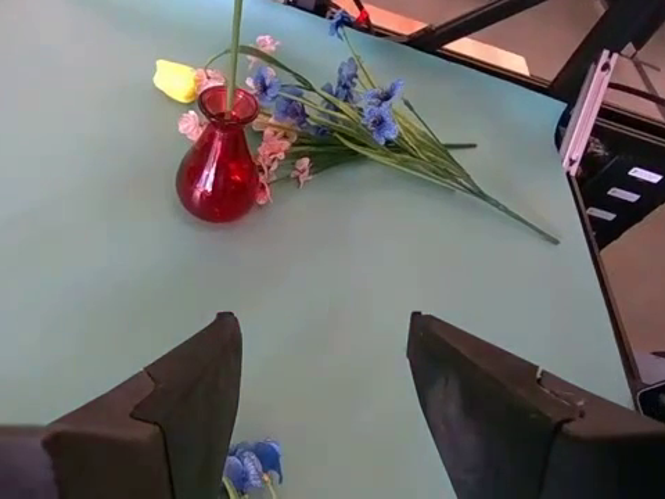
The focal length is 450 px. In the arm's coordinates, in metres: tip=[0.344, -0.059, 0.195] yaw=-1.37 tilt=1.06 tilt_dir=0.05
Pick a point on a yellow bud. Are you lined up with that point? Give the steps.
Yellow bud: pixel (173, 79)
Spot straight below the gripper: (219, 498)
Gap right in the image ~ -0.085 m
Gap up in the image ~ 0.356 m
Image right, in the arm's axes = (cos(yaw), sin(yaw)) = (cos(-1.37), sin(-1.37)) = (0.199, -0.980)
Image up, in the arm's axes = (-sin(yaw), cos(yaw)) = (0.980, 0.199)
Move = gap right * image right + gap up * image up = -0.085 * (0.199, -0.980) + 0.356 * (0.980, 0.199) = (0.332, 0.154) m
Goal = tip + move = (0.344, -0.059) + (0.332, 0.154) = (0.676, 0.095) m
Distance to move = sqrt(0.332**2 + 0.154**2) = 0.366 m
Lined up (within 0.02 m)? 0.366 >= 0.02, so no
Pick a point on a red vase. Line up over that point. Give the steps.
Red vase: pixel (218, 175)
Spot straight below the gripper: (219, 498)
Gap right in the image ~ -0.029 m
Gap up in the image ~ 0.208 m
Image right, in the arm's axes = (cos(yaw), sin(yaw)) = (cos(-1.37), sin(-1.37)) = (0.199, -0.980)
Image up, in the arm's axes = (-sin(yaw), cos(yaw)) = (0.980, 0.199)
Move = gap right * image right + gap up * image up = -0.029 * (0.199, -0.980) + 0.208 * (0.980, 0.199) = (0.198, 0.070) m
Goal = tip + move = (0.344, -0.059) + (0.198, 0.070) = (0.542, 0.011) m
Distance to move = sqrt(0.198**2 + 0.070**2) = 0.210 m
Already lined up (within 0.02 m)? 0.210 >= 0.02, so no
